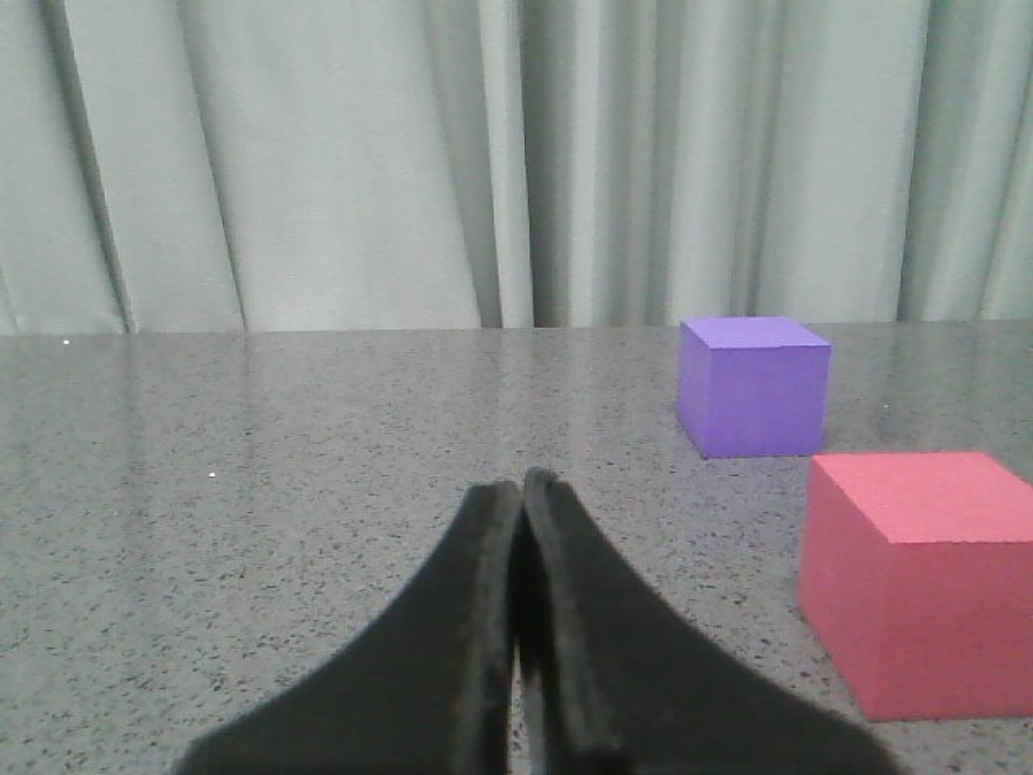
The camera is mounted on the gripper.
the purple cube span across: 0.080 m
